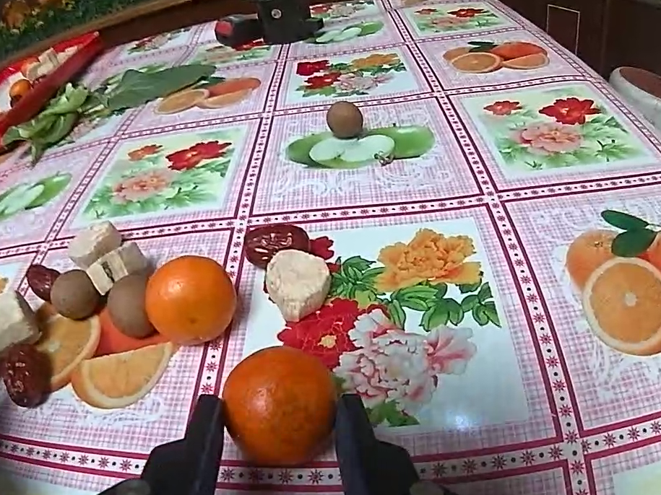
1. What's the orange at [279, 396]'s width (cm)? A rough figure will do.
~3 cm.
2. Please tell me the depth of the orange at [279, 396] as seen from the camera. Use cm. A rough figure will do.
~11 cm.
